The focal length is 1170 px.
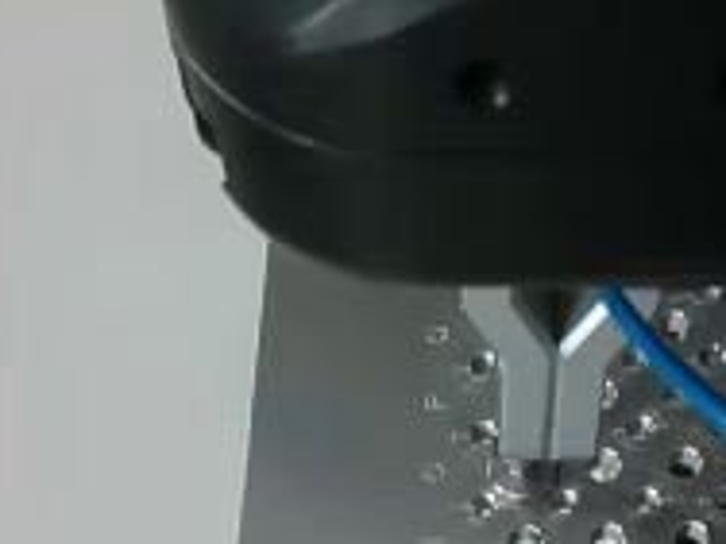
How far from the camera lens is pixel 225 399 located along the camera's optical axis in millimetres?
317

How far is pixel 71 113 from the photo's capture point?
38.3 centimetres

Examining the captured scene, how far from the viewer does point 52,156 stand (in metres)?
0.37

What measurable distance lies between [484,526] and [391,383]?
0.157ft

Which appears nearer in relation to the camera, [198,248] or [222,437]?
[222,437]

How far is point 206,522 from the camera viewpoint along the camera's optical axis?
29.9 centimetres

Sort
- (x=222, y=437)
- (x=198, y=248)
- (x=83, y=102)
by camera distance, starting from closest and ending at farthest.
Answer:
(x=222, y=437), (x=198, y=248), (x=83, y=102)

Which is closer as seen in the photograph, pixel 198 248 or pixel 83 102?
pixel 198 248

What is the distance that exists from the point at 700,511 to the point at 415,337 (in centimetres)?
8.9

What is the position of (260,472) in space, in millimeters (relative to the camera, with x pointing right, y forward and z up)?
(-26, 303, -52)

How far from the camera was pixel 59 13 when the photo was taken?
1.346ft

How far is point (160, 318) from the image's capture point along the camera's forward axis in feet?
1.10

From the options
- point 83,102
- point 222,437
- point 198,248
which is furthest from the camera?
point 83,102

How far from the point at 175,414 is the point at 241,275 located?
4.6 centimetres

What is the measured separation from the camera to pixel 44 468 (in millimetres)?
315

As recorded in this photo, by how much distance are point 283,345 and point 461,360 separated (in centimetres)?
4.9

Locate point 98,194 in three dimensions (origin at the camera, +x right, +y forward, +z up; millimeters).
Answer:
(-78, 362, 23)

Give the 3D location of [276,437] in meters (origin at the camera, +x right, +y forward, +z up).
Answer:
(-0.023, 0.307, -0.043)

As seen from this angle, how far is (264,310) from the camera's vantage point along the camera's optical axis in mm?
329

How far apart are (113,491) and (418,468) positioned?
0.262 feet

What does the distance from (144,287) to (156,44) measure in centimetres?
9.4

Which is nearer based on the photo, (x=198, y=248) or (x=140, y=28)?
(x=198, y=248)

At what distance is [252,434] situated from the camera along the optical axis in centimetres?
30.9
